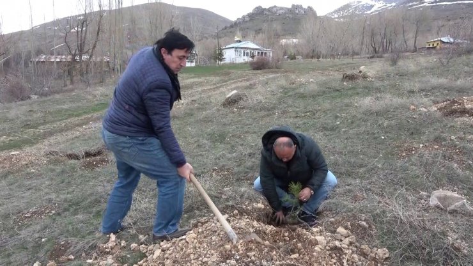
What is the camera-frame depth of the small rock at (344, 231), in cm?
256.1
